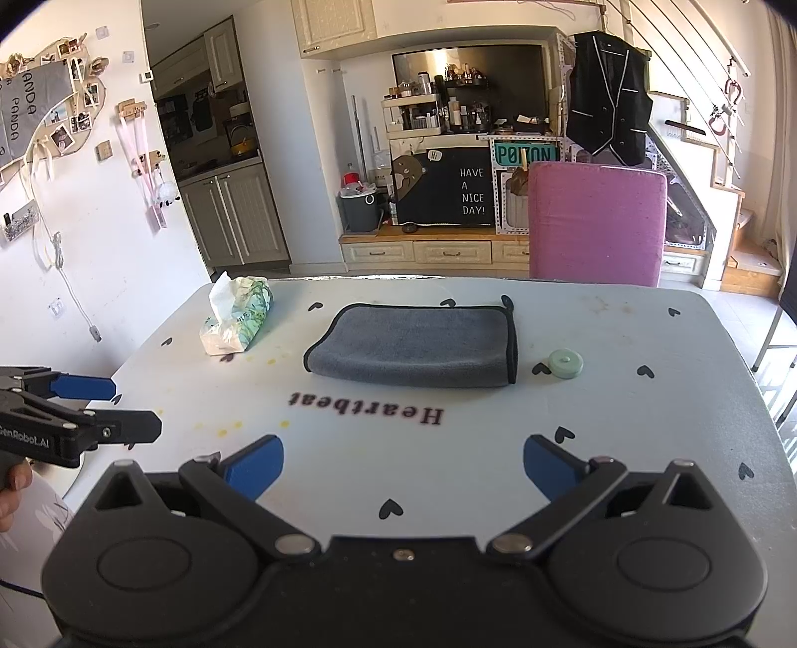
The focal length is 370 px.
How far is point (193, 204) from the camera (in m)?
2.428
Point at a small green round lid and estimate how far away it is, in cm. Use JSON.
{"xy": [566, 363], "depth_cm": 46.9}
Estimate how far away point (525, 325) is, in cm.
56.7
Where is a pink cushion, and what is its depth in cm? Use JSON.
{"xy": [596, 221], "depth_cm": 160.3}
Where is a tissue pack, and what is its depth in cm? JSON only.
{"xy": [239, 302], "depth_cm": 63.5}
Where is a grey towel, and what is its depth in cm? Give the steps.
Position in the image: (380, 345)
Edges: (306, 351), (516, 340)
Size in pixels = √((516 - 306)² + (351 - 340)²) = 210 px
Actual size ≈ 30.2 cm
Distance from the camera = focal length · actual size / size in pixels = 370 · 30.2 / 210 = 53.2 cm
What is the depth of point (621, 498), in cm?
7.1
